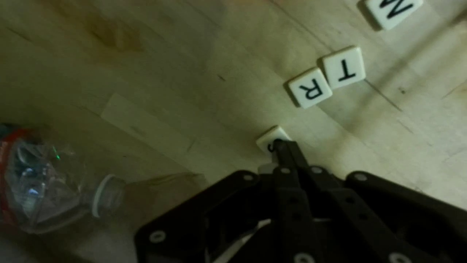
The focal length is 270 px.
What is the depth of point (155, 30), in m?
0.14
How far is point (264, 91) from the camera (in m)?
0.16
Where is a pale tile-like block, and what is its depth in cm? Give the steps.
Location: (344, 67)
Opposite edges: (326, 72), (363, 62)
Span in the image = √((363 − 326)² + (72 − 62)²) = 38 px
Physical span ≈ 1.9 cm
Depth = focal length × physical span ÷ span in the image = 270 × 1.9 ÷ 38 = 13.5 cm
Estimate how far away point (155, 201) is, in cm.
21.0
